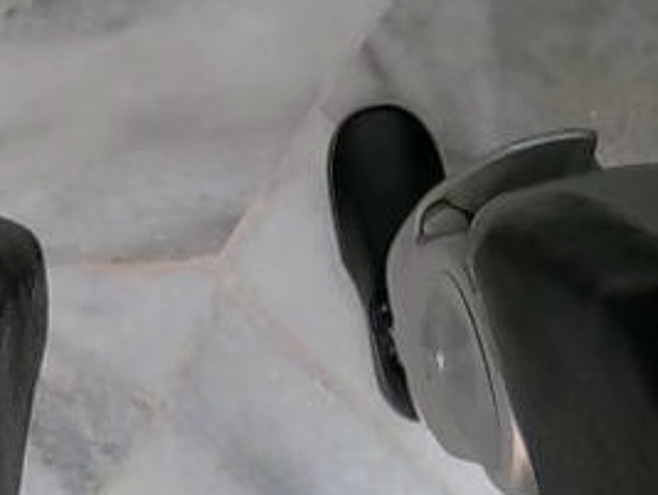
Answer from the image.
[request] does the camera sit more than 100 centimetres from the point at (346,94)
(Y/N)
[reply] N
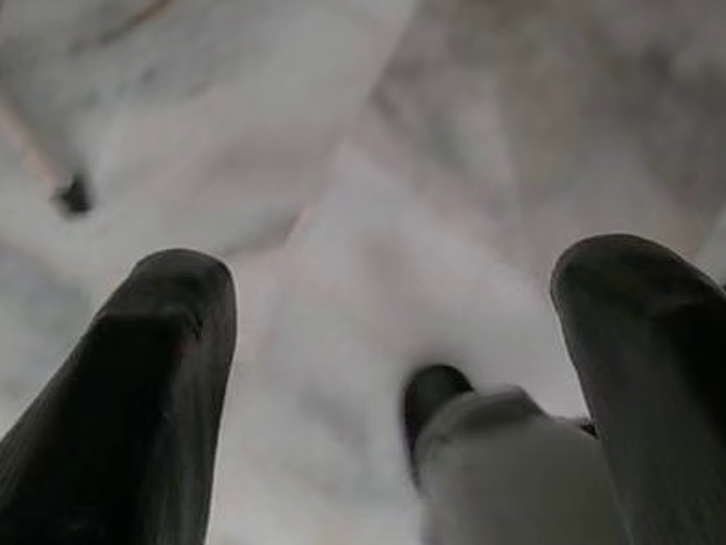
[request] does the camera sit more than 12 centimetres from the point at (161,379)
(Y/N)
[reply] N
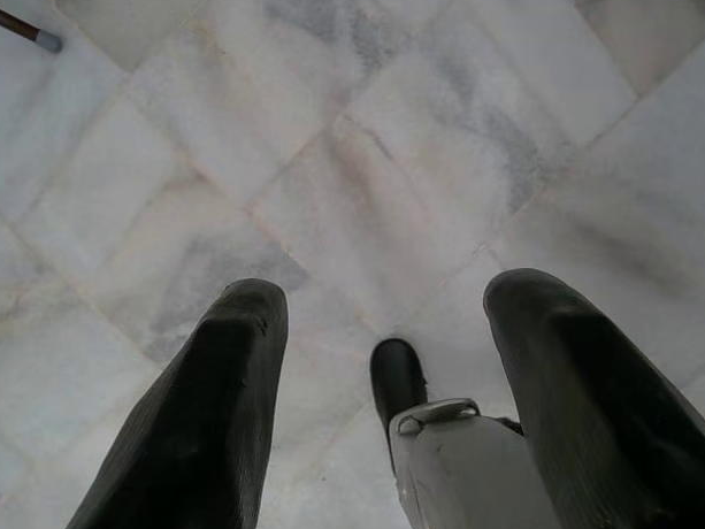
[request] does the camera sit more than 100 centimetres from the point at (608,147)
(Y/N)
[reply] N
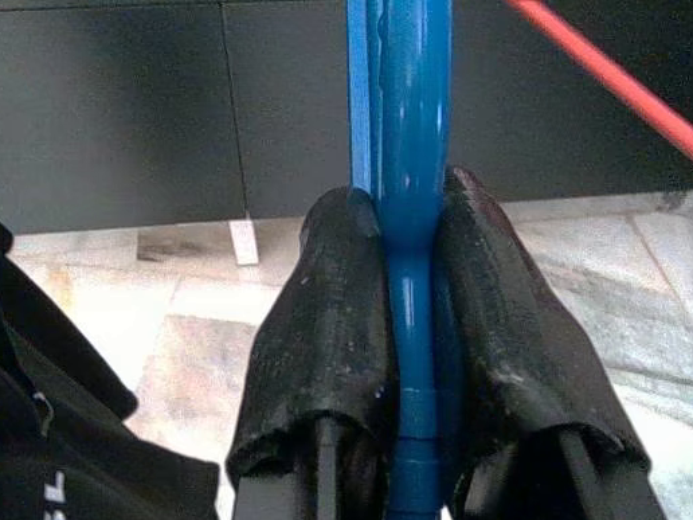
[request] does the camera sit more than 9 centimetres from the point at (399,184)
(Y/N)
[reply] N
